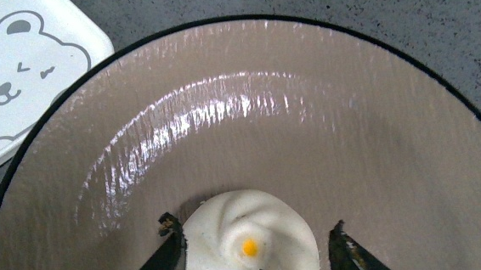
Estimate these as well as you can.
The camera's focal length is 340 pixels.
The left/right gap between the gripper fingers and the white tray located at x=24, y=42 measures 148 millimetres to the left.
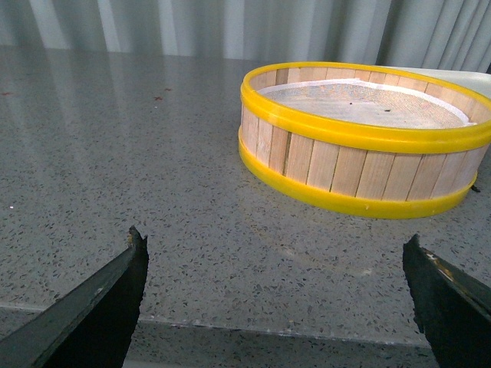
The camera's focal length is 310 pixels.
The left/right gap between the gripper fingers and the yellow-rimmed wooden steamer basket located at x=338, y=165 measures 54 millimetres to the right.
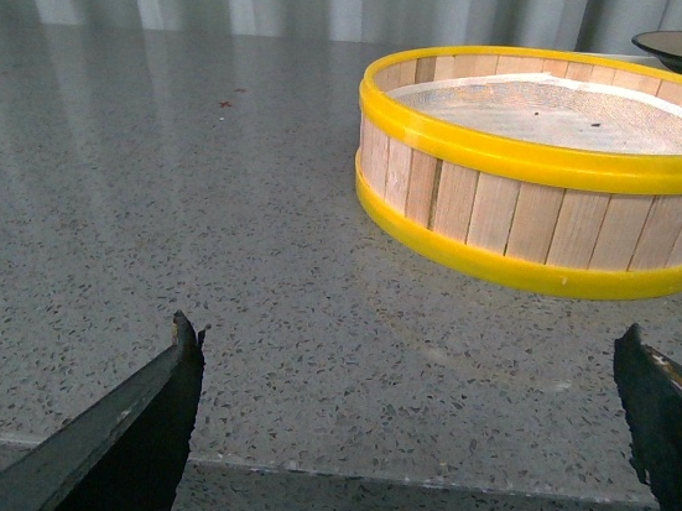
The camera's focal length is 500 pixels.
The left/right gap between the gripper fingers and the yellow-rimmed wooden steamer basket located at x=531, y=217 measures 63 millimetres to the right.
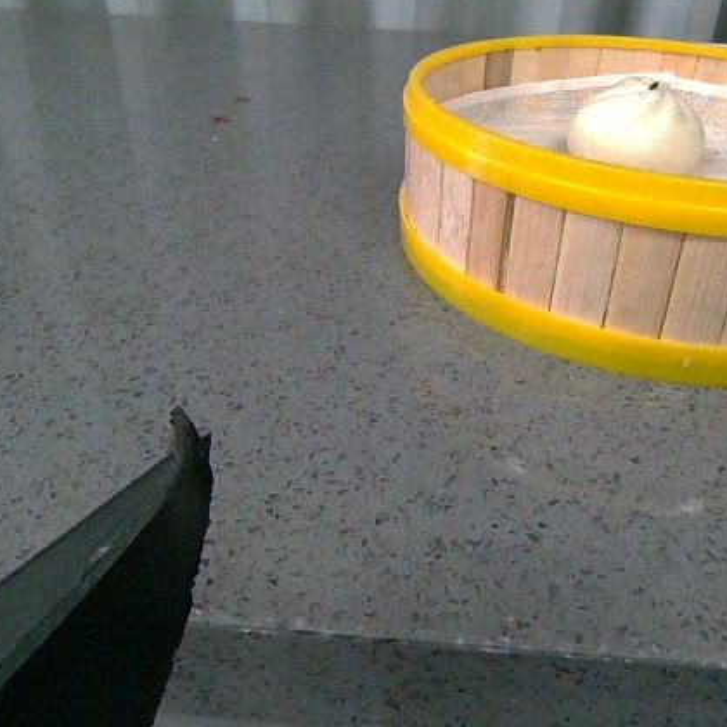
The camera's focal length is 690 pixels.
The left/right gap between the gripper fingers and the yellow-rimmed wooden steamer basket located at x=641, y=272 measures 54 millimetres to the right.
